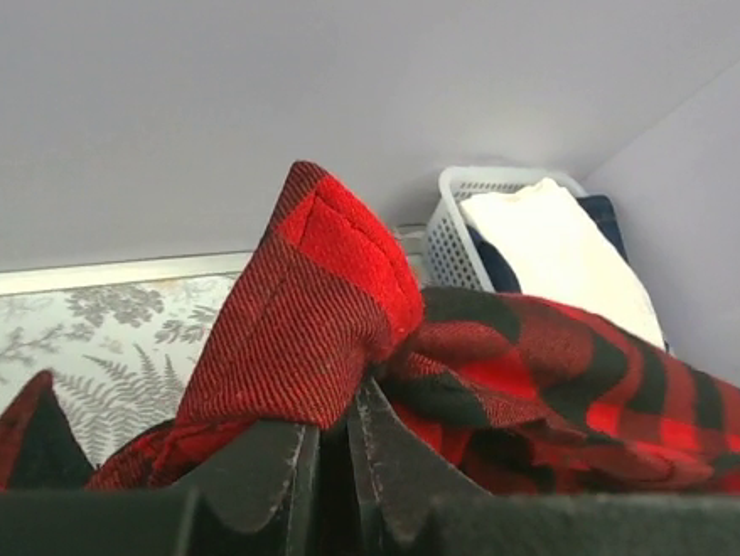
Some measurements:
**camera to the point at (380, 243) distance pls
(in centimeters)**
13.0 cm

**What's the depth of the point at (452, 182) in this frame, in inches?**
28.9 in

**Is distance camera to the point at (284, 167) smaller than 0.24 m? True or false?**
false

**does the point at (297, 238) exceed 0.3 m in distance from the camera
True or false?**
false

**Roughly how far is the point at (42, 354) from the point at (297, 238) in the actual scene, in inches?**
18.1 in

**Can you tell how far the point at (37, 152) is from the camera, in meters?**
0.440 m

